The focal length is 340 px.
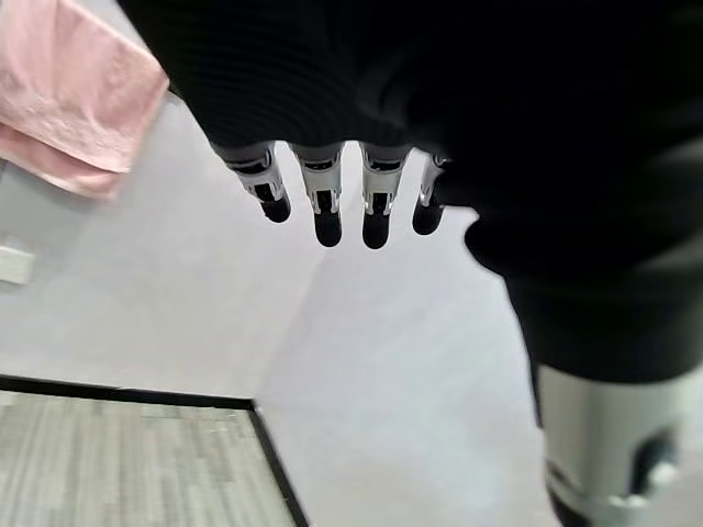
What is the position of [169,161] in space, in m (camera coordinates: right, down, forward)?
(-0.411, -0.265, 0.753)

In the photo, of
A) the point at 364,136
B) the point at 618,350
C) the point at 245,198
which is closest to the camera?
the point at 618,350

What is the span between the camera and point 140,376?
0.901 metres

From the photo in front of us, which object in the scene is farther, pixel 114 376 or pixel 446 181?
pixel 114 376

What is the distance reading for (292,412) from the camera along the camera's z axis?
0.869m

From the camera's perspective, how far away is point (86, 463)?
717 millimetres

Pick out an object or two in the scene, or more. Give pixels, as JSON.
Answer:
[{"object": "pale wall", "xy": [363, 362]}, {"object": "pink cloth", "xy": [66, 98]}]

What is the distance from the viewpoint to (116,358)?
2.803 ft

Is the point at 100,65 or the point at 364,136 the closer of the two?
the point at 364,136

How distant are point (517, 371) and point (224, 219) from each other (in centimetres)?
72.9

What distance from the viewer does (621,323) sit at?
6.3 cm

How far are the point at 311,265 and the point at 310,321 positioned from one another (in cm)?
16.9

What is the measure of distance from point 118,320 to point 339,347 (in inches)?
20.91

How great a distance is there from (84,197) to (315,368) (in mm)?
625

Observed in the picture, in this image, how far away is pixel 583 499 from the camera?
77mm

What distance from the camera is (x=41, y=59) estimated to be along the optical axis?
1.825 ft

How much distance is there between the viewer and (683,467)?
409 millimetres

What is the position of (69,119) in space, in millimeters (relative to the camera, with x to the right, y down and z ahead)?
(-519, -296, 618)
